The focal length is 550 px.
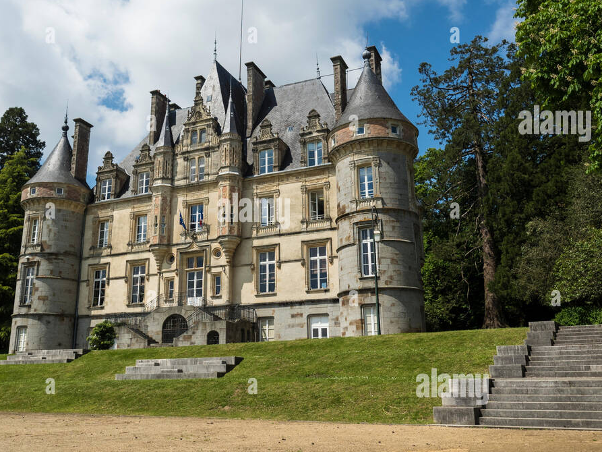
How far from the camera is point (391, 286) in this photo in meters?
27.8

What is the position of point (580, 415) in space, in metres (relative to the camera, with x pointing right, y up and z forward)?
(5.54, -3.79, 11.47)

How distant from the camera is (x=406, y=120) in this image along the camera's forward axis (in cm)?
3063

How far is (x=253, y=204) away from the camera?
111 ft

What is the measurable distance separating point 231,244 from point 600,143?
74.4ft

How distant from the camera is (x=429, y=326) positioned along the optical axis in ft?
125

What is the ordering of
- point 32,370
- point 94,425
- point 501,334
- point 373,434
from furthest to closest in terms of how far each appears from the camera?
point 32,370
point 501,334
point 94,425
point 373,434

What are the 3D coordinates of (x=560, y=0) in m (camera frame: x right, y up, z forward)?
(6.17, 5.39, 14.03)

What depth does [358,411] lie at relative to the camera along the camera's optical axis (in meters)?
13.4

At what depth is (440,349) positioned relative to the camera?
18374 mm

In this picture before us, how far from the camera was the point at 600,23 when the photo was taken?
12.4 m

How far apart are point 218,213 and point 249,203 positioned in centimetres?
204

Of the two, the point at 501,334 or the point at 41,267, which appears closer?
the point at 501,334

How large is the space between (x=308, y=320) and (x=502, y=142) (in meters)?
15.8

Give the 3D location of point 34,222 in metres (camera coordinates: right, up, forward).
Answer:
(-18.18, 0.27, 36.50)

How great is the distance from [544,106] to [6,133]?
151 feet

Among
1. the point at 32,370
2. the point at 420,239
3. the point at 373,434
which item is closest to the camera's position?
the point at 373,434

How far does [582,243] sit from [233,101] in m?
22.8

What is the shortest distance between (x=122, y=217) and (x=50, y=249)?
5111 mm

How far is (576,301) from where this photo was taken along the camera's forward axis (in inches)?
1067

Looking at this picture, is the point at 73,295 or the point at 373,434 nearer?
the point at 373,434

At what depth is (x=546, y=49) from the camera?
1361 centimetres

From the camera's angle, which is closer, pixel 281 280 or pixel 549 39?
pixel 549 39
